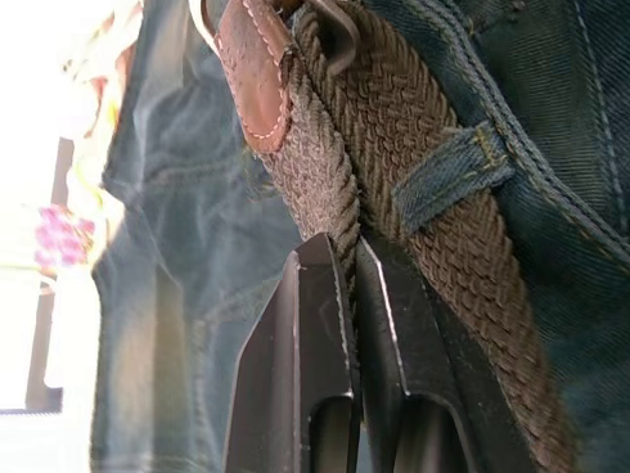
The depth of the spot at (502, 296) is 10.8 cm.
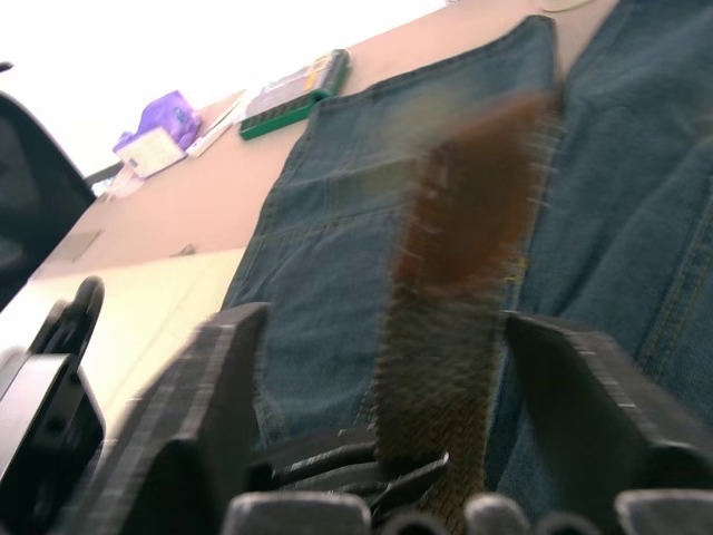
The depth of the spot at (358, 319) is 28.1 cm.
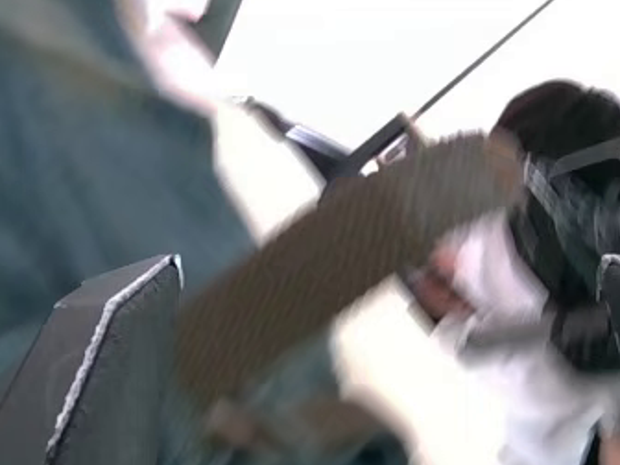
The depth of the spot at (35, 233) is 25.7 cm.
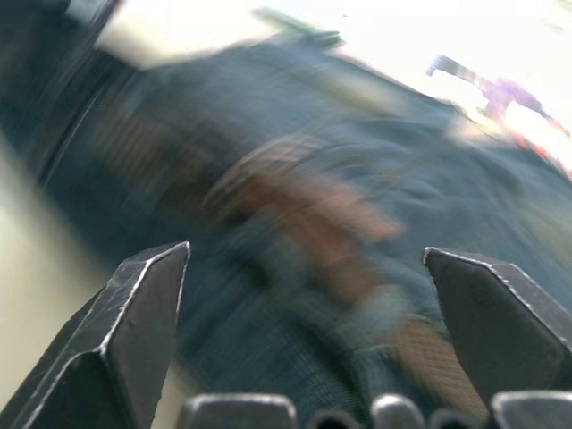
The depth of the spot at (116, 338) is 6.0 cm.
